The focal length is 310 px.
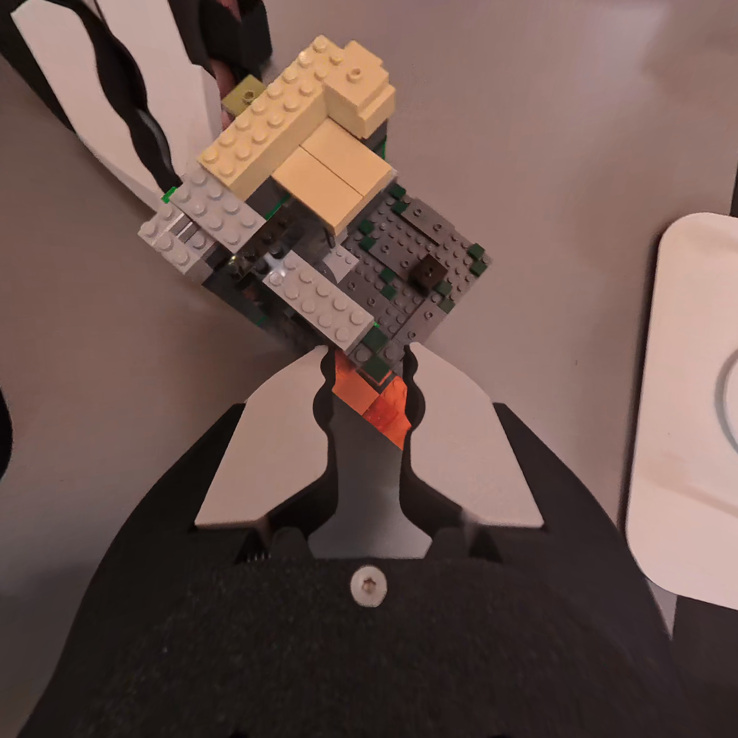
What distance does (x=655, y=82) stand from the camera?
0.21m

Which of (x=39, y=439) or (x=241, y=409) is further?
(x=39, y=439)

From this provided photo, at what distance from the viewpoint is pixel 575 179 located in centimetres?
20.6

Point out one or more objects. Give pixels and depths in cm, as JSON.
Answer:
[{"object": "studded dark grey baseplate", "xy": [419, 255], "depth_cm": 15.6}, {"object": "brick model", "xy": [303, 191], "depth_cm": 11.1}]

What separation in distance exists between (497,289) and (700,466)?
15.1 centimetres

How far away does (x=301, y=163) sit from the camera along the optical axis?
112 mm

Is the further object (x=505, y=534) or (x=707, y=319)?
(x=707, y=319)

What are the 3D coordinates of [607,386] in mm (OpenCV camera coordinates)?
(144, 11, 186)

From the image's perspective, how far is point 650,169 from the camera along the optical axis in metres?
0.21

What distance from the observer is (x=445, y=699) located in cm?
3.9

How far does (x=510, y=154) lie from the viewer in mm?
210

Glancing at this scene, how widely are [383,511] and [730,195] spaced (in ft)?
0.98

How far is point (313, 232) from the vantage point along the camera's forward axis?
11.9cm

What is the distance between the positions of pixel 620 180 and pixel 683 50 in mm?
113

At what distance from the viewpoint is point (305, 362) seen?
0.370ft

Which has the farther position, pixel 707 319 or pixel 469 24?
pixel 469 24

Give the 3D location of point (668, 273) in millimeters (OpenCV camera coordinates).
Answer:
(185, -59, 191)

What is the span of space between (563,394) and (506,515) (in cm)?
15.2
